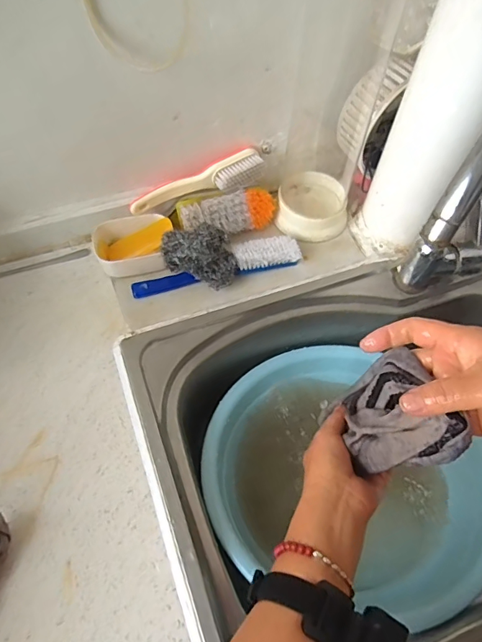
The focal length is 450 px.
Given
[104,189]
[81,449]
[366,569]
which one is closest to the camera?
[81,449]

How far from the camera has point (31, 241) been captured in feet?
2.018

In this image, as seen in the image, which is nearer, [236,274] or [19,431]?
[19,431]

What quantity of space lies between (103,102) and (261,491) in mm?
532

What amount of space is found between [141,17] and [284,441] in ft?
1.760

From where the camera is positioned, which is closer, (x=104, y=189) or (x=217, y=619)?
(x=217, y=619)

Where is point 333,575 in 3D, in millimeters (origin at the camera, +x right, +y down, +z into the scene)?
(67, 184, 324)

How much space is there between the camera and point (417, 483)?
0.599 metres

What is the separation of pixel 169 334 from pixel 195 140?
10.45 inches

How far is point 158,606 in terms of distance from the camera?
42.0cm

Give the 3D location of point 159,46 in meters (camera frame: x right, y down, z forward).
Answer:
(-0.087, -0.296, 0.482)

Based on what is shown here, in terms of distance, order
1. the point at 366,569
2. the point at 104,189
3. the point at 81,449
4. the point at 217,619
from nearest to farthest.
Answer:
the point at 217,619 < the point at 81,449 < the point at 366,569 < the point at 104,189

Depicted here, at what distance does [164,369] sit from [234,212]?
0.241 metres

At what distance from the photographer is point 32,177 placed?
569 millimetres

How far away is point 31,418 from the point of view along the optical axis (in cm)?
50.8

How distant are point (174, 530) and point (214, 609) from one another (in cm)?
8.0

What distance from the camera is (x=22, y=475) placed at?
47.7 centimetres

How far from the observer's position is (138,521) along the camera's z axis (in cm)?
45.9

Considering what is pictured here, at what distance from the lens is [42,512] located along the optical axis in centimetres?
45.9

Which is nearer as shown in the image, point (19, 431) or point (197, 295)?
point (19, 431)

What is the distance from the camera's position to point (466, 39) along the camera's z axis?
42.9cm

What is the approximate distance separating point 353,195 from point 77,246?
0.418 m

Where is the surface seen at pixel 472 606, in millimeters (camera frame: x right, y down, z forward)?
(227, 280, 440)
